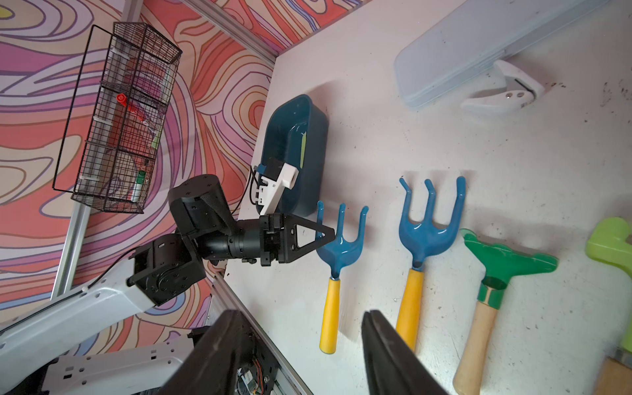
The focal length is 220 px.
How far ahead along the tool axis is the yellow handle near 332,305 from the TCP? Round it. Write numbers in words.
Seventeen centimetres
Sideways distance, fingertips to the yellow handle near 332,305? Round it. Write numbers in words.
Four centimetres right
